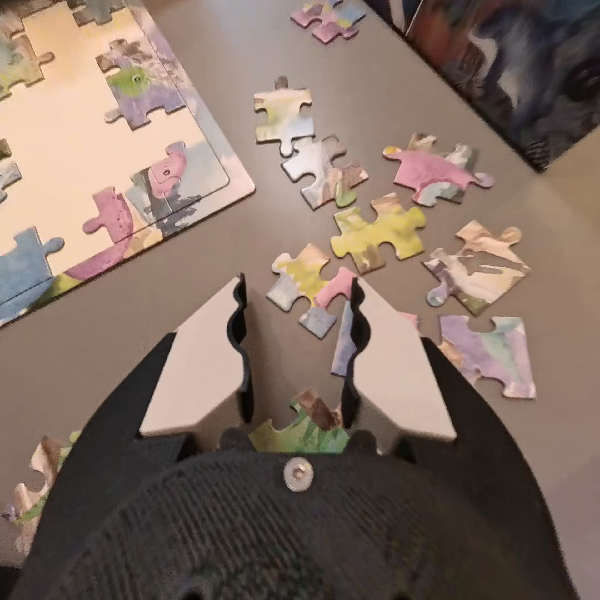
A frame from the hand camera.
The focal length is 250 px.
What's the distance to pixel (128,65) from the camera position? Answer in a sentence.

It's 0.216 meters away.

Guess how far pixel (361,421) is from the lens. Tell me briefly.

Looks like 0.073 meters.

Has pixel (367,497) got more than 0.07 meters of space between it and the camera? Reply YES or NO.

NO

